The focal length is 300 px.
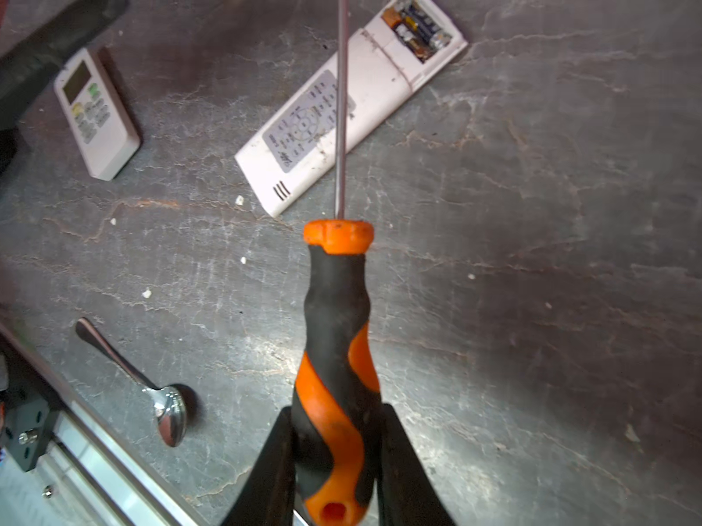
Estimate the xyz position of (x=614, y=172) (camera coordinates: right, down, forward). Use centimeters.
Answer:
(13.1, -4.3, 15.7)

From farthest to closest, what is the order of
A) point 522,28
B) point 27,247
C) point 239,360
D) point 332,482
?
point 27,247
point 239,360
point 522,28
point 332,482

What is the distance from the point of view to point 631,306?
0.500 ft

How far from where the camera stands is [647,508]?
146 mm

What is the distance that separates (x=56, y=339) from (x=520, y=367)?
397mm

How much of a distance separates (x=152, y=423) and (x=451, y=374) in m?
0.23

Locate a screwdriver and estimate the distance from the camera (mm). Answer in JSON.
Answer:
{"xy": [336, 328], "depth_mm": 76}

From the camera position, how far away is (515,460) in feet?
0.53

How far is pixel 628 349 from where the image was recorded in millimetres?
152

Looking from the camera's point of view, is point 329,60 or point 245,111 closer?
point 329,60

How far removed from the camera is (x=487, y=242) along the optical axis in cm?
17.2

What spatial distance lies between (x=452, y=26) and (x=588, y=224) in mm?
125

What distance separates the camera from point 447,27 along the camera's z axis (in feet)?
0.56

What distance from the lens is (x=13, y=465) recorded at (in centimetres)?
27.4

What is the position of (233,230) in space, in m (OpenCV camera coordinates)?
(-0.092, -0.024, 0.222)

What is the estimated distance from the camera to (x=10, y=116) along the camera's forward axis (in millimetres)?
111

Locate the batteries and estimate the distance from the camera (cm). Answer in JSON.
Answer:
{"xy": [416, 27], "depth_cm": 18.0}

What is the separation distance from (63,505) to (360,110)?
15.76 inches

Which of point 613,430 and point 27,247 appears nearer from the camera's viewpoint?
point 613,430
